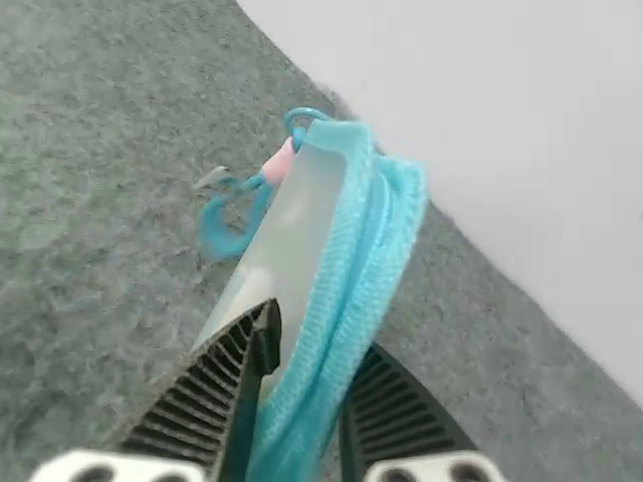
**The spot at (x=357, y=418) is how far from the camera?**
Around 0.094 meters.

**Now find how far the spot at (x=192, y=164) is from the spot at (x=99, y=271).**
approx 0.096 meters

**In terms of depth, which comes first from the camera: the spot at (x=99, y=271) or the spot at (x=540, y=43)?**
The spot at (x=99, y=271) is closer to the camera.

**Estimate the camera's range to the spot at (x=192, y=164).**
Estimated at 0.314 meters.

**Find out if the spot at (x=458, y=408) is farther than 0.7 meters from the camera**
no

